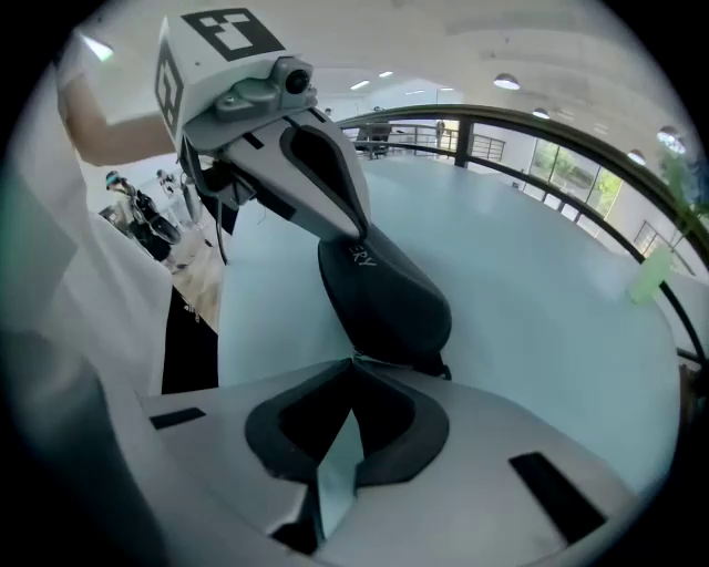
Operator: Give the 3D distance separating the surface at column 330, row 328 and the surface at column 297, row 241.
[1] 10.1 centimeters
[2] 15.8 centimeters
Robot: [2] 15.8 centimeters
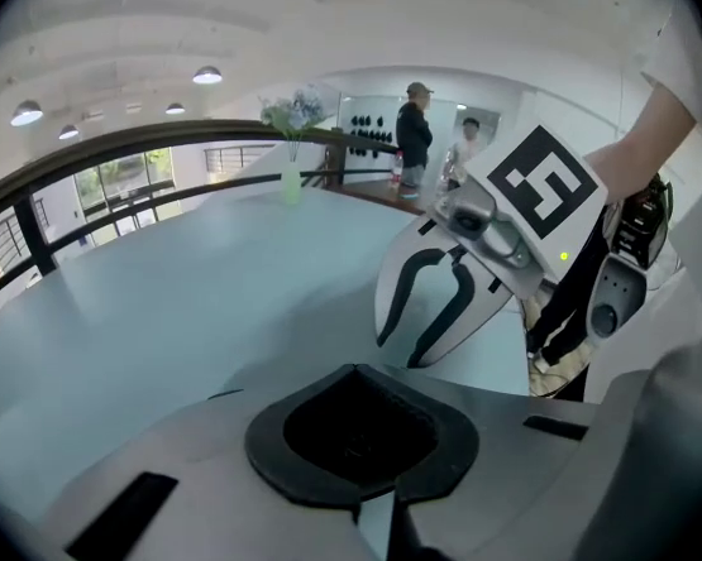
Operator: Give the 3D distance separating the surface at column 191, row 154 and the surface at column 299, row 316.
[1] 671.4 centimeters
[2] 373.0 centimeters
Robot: [1] 671.4 centimeters
